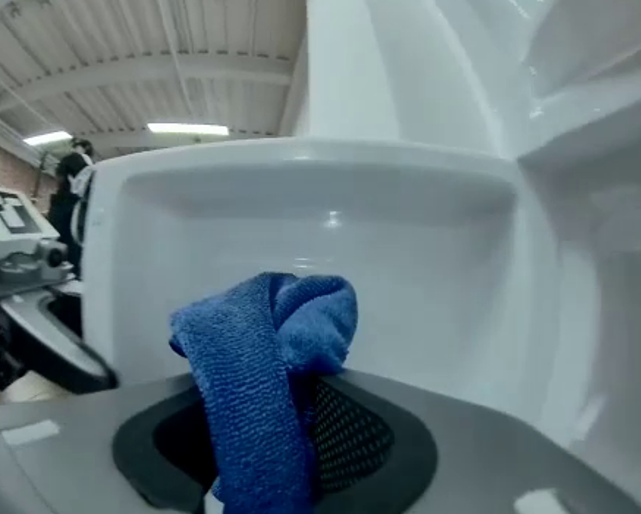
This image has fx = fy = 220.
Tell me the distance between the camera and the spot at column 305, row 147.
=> 11 cm
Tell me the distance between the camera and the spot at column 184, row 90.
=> 228 cm
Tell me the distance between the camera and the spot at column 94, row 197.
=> 10 cm
